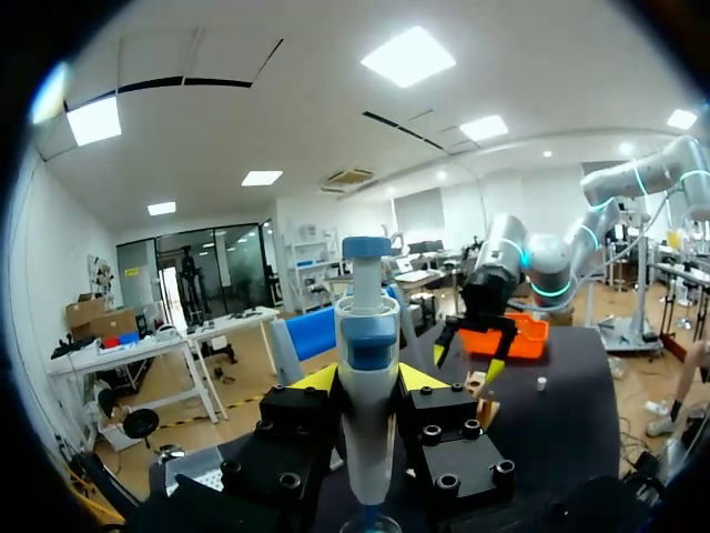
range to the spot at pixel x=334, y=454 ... 0.32m
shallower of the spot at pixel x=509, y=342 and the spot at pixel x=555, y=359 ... The spot at pixel x=509, y=342
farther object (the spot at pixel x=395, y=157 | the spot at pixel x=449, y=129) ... The spot at pixel x=395, y=157
